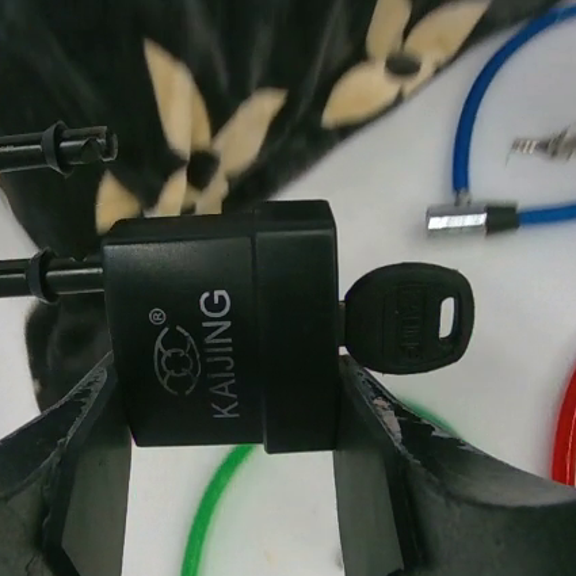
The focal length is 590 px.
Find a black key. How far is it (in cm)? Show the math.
Location: (400, 340)
Edges: (408, 263), (408, 373)
Size in the image = 373 - 263 = 110 px
Actual size: about 2.5 cm
Depth = focal length * actual size / size in the image = 590 * 2.5 / 110 = 13.4 cm
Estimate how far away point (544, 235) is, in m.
0.399
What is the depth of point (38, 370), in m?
0.492
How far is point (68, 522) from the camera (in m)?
0.078
